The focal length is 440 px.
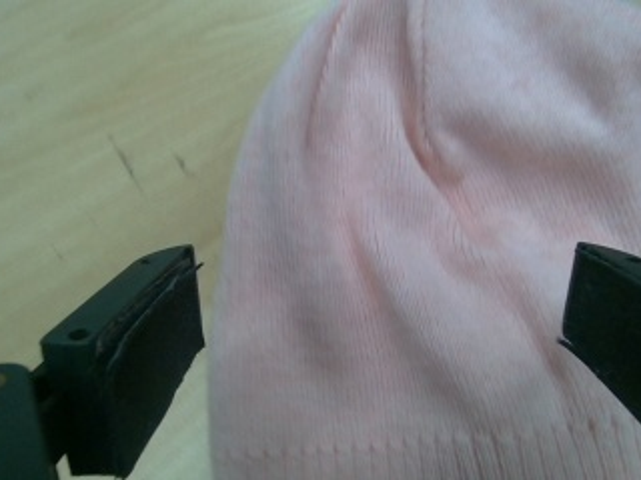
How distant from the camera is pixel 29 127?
221mm

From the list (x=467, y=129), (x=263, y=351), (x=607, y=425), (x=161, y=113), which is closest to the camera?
(x=607, y=425)

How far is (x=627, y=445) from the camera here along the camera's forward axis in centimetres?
11.7

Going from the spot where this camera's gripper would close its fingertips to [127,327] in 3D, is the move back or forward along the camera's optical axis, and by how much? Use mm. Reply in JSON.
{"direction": "back", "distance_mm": 43}

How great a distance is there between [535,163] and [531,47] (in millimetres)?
63

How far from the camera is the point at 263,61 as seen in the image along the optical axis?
0.22m

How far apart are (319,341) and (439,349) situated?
0.04m

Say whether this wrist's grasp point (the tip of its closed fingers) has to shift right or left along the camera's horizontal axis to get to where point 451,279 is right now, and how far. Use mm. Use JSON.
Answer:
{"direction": "right", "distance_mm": 36}

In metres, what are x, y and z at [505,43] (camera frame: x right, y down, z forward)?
(0.086, -0.092, 0.198)

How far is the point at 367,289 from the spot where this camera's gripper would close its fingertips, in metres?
0.05

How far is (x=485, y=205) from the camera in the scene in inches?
6.78

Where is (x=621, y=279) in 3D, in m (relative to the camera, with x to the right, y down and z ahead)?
(0.056, 0.007, 0.078)

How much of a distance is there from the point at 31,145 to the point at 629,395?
25.4cm

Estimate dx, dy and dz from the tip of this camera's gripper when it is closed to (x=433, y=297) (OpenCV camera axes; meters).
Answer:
(0.027, 0.013, 0.043)

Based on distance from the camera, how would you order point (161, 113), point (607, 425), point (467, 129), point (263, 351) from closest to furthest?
1. point (607, 425)
2. point (263, 351)
3. point (467, 129)
4. point (161, 113)

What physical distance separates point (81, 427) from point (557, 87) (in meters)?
0.21

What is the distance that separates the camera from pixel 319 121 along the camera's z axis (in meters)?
0.19

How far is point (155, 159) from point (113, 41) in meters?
0.09

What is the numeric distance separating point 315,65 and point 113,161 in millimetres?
104

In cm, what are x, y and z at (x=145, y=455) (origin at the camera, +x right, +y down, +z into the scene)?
(-6.1, 7.5, 15.2)

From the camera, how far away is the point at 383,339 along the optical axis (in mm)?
153

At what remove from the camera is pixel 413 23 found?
19.8cm

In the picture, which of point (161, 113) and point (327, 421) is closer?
point (327, 421)

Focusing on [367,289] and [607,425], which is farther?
[367,289]

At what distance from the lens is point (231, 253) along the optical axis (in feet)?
0.57

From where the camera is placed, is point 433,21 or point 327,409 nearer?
point 327,409

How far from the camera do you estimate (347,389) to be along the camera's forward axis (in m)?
0.15
